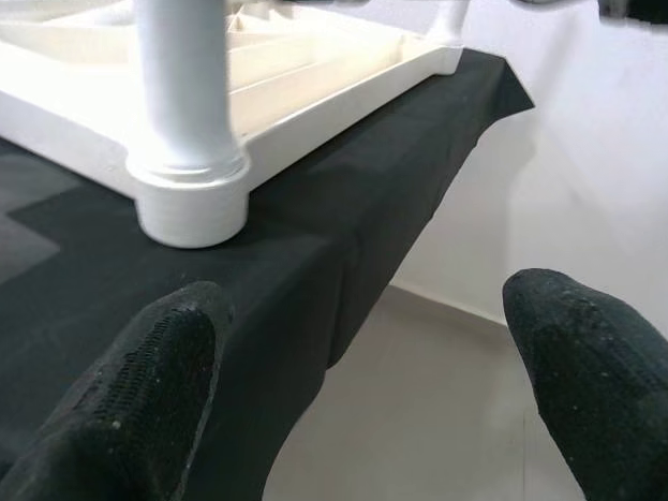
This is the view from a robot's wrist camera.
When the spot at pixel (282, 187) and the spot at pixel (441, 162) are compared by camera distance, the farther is the spot at pixel (441, 162).
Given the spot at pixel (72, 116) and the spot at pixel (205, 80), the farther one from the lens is the spot at pixel (72, 116).
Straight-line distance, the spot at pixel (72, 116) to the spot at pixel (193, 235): 108 mm.
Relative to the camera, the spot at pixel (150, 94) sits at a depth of 195 mm.
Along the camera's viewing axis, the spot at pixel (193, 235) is 225 mm out.
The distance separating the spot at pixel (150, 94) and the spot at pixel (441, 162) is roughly 337 mm.
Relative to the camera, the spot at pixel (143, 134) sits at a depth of 208 mm.
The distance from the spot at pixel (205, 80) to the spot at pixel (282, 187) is 108 mm.
